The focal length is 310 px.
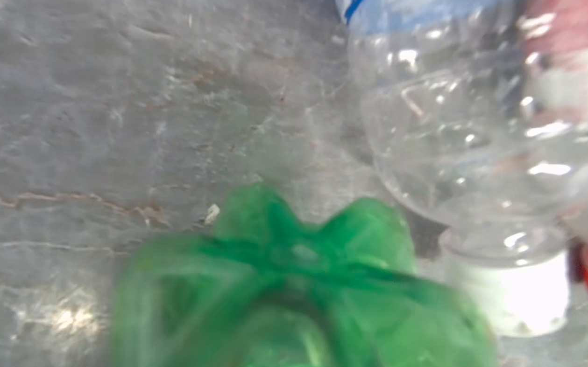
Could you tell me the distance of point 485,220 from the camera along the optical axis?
0.087 metres

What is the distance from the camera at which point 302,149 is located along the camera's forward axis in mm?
108

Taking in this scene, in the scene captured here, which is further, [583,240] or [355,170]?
[583,240]

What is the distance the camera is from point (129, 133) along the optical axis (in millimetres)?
90

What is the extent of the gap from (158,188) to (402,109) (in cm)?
7.2

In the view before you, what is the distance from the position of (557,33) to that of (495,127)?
21 mm

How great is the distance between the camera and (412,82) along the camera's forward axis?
0.251ft

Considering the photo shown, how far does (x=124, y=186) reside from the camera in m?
0.090

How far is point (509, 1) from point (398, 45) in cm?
2.2

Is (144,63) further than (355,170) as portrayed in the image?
No

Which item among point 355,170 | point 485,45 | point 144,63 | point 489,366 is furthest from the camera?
point 489,366

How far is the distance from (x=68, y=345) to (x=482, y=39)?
12.7 centimetres

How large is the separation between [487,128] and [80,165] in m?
0.106

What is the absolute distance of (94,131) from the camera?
0.087 meters

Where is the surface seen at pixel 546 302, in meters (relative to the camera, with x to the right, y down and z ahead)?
(0.068, 0.030, 0.090)

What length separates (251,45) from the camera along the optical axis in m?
0.101

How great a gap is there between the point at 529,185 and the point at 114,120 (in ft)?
0.365

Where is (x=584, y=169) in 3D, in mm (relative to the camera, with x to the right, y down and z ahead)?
(70, -3, 80)

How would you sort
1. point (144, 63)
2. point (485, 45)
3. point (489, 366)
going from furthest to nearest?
point (489, 366)
point (144, 63)
point (485, 45)

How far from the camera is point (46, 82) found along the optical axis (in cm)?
8.2

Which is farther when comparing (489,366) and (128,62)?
(489,366)

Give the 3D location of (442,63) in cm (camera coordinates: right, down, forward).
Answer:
(3.3, -2.6, 7.3)

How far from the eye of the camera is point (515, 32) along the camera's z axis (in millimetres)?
69
